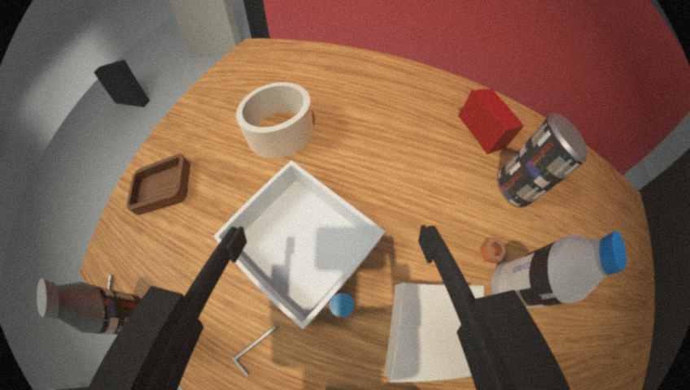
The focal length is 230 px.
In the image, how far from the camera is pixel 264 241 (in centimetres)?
22.0

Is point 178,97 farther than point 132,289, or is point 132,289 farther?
point 178,97

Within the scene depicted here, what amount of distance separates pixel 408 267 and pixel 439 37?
1.634 feet

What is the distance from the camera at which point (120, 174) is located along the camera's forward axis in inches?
37.44

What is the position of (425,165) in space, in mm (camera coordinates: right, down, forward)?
(100, -37, 271)

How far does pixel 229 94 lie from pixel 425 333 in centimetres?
42.5

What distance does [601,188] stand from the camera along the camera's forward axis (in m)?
0.274

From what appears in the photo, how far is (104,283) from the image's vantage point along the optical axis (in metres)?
0.177

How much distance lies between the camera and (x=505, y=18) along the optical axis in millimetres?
293

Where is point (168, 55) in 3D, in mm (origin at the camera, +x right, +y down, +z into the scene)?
(-1923, -1517, 1629)

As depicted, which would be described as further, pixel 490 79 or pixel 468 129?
pixel 490 79

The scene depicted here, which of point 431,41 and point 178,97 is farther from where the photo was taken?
point 178,97

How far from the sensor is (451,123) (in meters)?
0.308

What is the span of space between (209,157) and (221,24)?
5.605 ft

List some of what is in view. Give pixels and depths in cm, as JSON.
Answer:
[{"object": "hex key", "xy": [251, 347], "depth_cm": 17.1}, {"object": "nut", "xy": [497, 250], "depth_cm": 21.7}, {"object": "cylinder", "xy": [341, 305], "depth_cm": 16.7}, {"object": "bottle", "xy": [561, 270], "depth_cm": 11.2}, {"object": "tray", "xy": [301, 242], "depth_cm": 22.2}, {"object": "box", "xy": [425, 335], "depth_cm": 15.9}]

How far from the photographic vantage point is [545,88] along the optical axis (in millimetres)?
375

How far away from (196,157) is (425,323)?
33.7 cm

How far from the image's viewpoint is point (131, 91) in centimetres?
106.3
